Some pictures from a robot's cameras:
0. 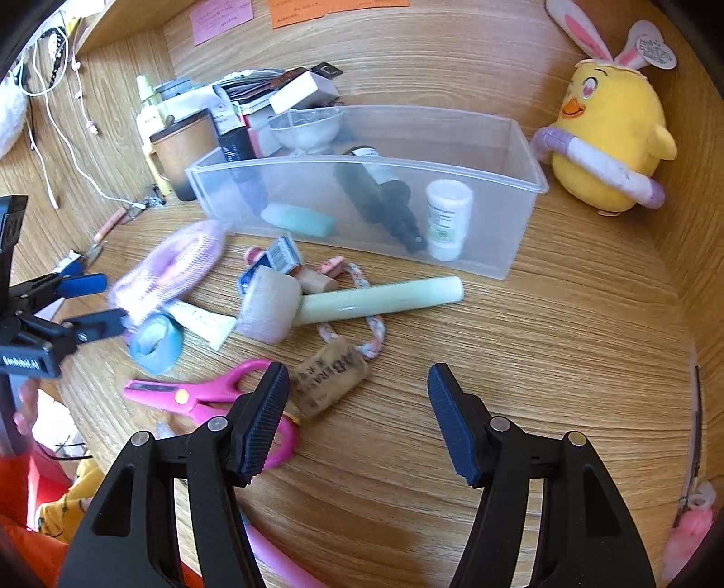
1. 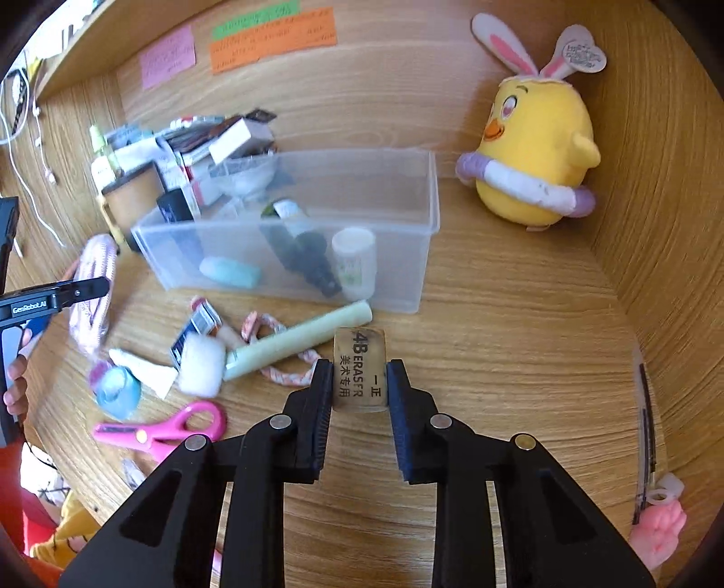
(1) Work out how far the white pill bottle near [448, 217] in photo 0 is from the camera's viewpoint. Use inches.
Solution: 5.9
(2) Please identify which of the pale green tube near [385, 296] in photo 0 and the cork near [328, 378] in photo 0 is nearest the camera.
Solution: cork
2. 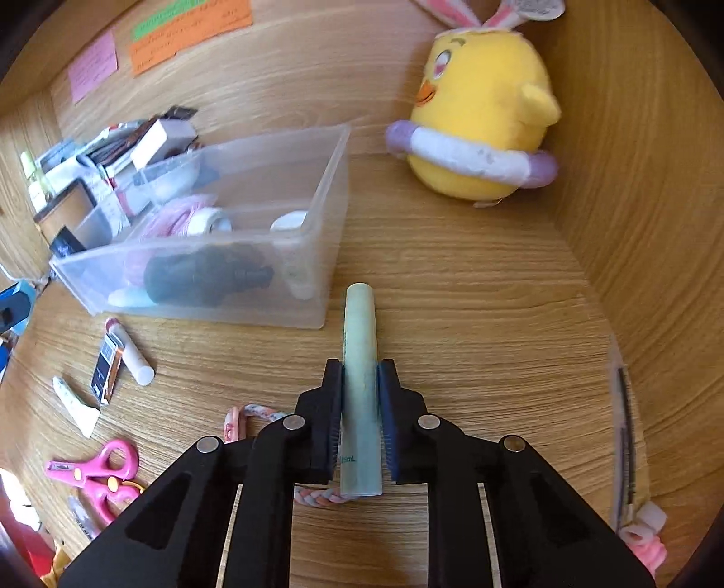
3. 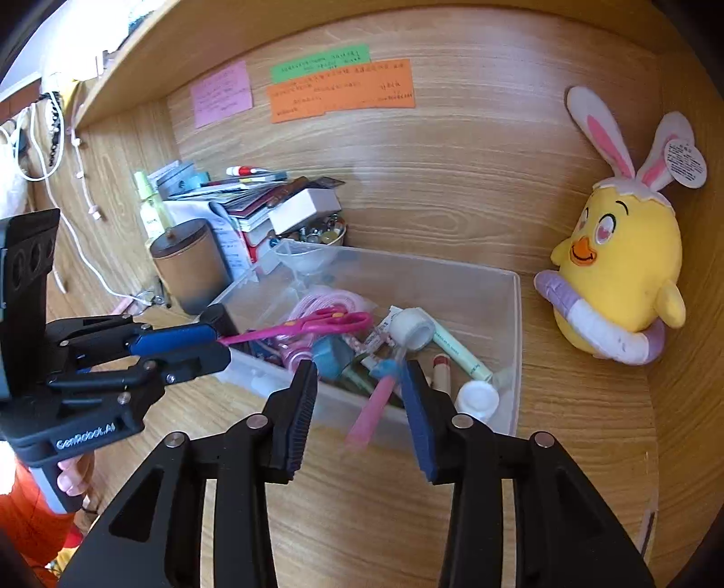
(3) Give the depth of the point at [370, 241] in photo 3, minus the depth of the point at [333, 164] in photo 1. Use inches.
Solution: 5.1
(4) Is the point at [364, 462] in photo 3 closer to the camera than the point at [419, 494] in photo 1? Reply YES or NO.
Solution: NO
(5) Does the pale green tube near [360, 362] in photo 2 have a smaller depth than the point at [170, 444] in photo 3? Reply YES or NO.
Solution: NO
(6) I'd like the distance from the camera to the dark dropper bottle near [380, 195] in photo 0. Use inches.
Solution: 6.1
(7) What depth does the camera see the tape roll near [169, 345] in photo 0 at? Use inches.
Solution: 6.0
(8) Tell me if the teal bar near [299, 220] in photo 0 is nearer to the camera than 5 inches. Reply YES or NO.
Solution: NO
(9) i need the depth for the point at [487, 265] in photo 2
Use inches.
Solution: 7.5
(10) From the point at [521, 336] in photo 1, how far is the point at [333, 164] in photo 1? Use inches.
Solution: 9.7
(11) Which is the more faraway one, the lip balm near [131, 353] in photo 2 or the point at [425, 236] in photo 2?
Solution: point at [425, 236] in photo 2
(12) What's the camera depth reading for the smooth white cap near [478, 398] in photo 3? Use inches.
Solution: 6.5
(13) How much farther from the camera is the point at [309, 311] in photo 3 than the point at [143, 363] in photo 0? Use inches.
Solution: 5.7
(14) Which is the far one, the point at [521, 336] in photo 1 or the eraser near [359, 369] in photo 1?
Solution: point at [521, 336] in photo 1
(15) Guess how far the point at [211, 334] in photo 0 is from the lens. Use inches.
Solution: 6.4
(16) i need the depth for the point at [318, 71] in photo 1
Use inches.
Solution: 11.4
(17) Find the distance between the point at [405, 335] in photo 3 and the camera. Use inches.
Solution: 9.5
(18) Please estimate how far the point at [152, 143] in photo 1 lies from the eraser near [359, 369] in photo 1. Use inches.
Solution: 15.3
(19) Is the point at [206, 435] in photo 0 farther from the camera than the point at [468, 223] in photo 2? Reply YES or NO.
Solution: NO
